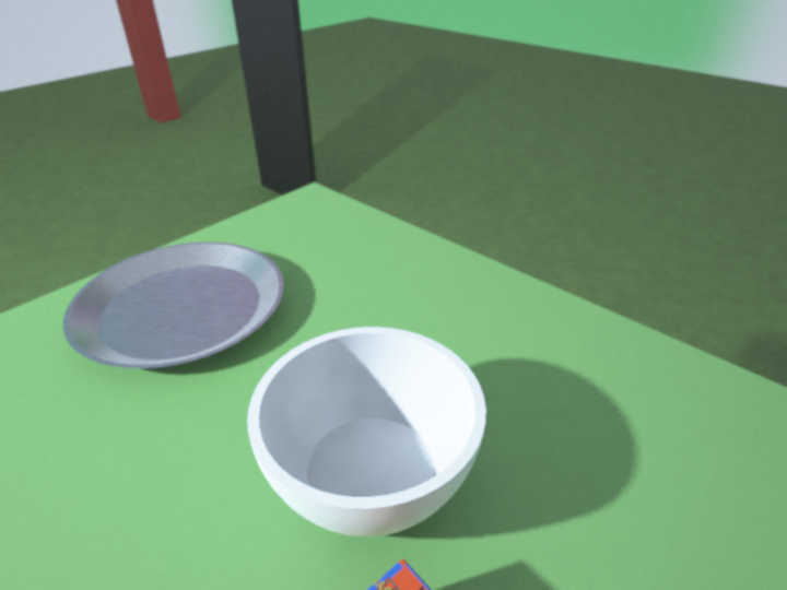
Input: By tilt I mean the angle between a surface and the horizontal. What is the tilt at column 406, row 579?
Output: approximately 0 degrees
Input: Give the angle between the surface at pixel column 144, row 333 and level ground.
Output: approximately 0 degrees
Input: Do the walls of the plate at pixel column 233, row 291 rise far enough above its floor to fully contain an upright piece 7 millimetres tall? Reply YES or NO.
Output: YES
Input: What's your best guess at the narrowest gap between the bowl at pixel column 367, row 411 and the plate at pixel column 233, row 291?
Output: approximately 78 millimetres
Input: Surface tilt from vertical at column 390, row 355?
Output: approximately 11 degrees
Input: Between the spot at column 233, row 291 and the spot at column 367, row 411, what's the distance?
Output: approximately 165 millimetres
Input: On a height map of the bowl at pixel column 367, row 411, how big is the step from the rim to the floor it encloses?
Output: approximately 48 millimetres
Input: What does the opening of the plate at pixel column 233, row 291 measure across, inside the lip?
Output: approximately 142 millimetres
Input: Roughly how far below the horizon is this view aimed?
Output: approximately 36 degrees
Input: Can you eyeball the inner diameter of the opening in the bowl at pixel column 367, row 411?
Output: approximately 98 millimetres
